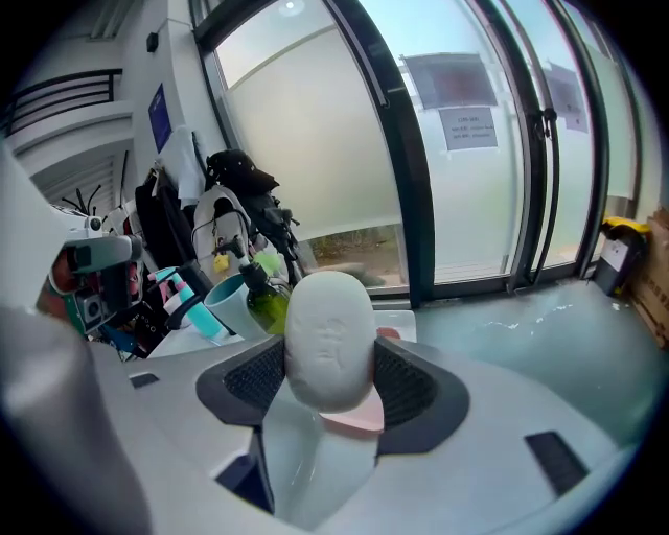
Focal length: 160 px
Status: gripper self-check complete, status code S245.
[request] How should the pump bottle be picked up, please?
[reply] Grip it gently around its body and keep it upright, without pressing on the pump.
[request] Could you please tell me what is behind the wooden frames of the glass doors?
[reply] The door frames are dark, not wooden-looking.
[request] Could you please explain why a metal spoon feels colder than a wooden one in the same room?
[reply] Metal conducts heat away from your hand faster than wood does, so it feels colder even at the same temperature.
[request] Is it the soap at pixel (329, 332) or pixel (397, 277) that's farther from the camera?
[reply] Pixel (397, 277).
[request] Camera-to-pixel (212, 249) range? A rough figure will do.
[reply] I'd estimate 53cm.
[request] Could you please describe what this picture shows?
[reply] A gripper with dark textured fingers is holding a white, rounded, bar-like object in a bright room with frosted glass doors and a cluttered area to the left.
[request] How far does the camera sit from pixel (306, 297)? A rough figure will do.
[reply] Pixel (306, 297) sits about 9cm away.
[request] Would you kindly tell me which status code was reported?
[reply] The reported status code was S245.
